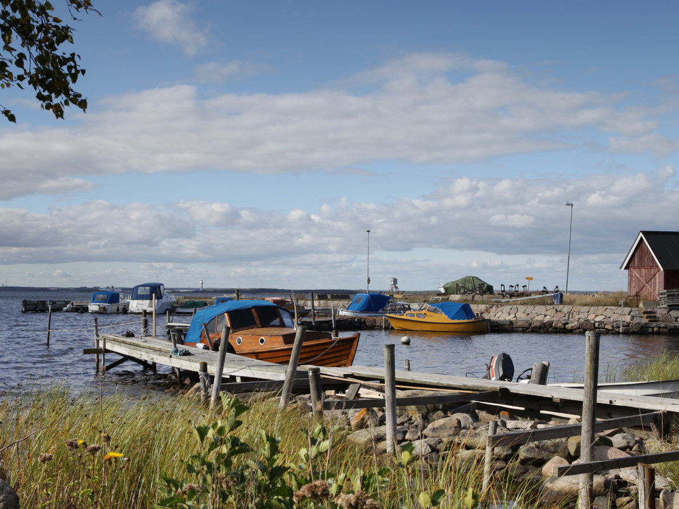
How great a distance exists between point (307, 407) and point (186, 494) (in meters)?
8.67

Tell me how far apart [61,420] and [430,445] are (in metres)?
5.32

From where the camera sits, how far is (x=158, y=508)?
2624mm

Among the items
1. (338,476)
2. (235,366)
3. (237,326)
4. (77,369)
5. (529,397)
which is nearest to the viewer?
(338,476)

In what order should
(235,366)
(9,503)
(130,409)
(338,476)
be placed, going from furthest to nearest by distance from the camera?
(235,366), (130,409), (9,503), (338,476)

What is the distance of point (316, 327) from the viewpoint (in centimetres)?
4044

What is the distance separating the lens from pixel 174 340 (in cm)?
1878

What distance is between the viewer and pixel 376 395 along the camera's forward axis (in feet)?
39.4

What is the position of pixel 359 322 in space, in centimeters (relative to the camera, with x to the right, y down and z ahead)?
(149, 525, 4682)

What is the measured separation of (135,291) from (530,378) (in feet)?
168

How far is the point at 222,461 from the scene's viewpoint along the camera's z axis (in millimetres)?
2460

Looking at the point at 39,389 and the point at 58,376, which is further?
the point at 58,376

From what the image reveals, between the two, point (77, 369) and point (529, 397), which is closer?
point (529, 397)

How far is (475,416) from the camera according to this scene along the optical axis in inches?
462

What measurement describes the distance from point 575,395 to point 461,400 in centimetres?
184

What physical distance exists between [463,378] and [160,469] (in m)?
8.43

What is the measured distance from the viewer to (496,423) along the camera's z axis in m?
8.52

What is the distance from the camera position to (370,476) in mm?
2690

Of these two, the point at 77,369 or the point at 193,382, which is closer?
the point at 193,382

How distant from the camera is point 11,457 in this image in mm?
5002

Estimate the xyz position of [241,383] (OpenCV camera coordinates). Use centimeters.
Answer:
(-187, 247, 1143)

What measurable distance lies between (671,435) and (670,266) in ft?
136

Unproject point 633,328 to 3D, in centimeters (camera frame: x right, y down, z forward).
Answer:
(1936, 501, 4212)
